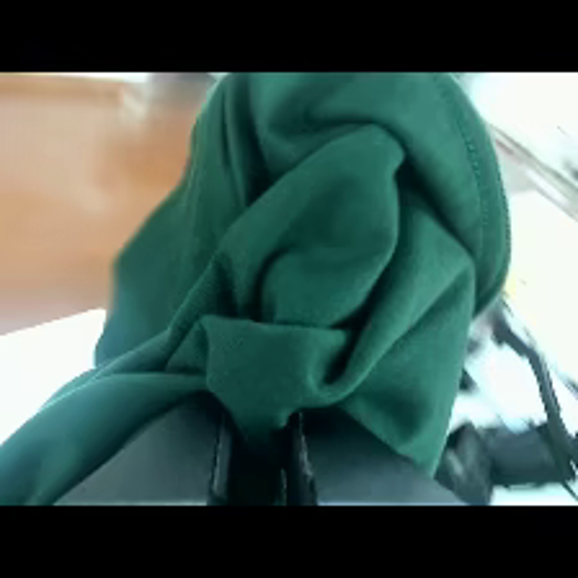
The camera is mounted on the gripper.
(1) Looking at this photo, what's the depth of the surface at column 50, row 352 (mm)? Number only.
Solution: 801
(2) Q: distance between the surface at column 39, row 367 and the surface at column 55, row 372 (mm)? Number only.
Solution: 20
(3) What's the distance from my viewpoint to the surface at column 39, row 367 (mm)? Number only.
Solution: 775
(4) Let me know whether the surface at column 55, row 372 is farther from the camera than 400 millimeters. True or false?
Solution: True.
